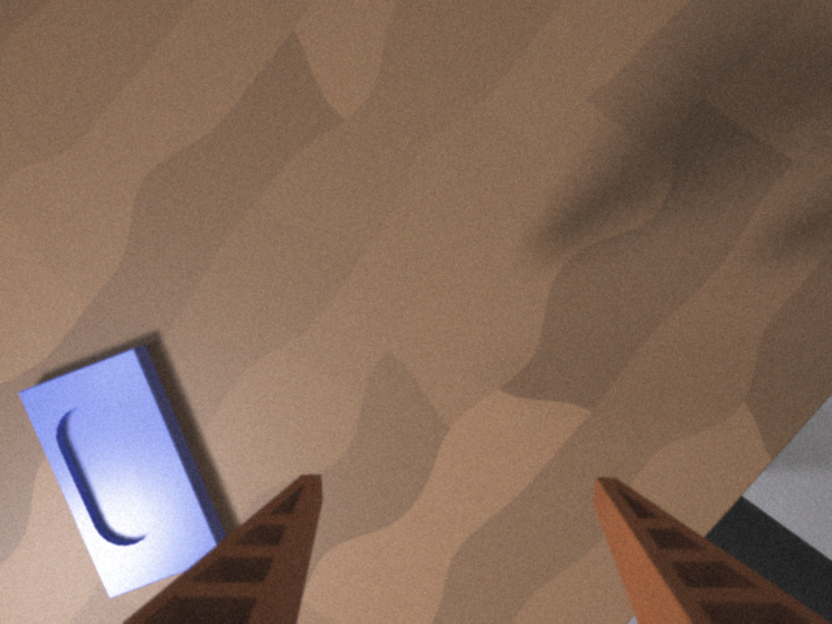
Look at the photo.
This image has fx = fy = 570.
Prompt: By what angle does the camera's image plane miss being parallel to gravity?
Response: 85 deg.

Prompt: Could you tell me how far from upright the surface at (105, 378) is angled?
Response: 90 deg.

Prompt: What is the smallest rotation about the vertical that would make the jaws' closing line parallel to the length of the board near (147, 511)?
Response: 69 deg.

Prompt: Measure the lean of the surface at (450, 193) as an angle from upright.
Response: 90 deg.

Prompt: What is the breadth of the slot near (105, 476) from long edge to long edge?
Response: 0.9 in.

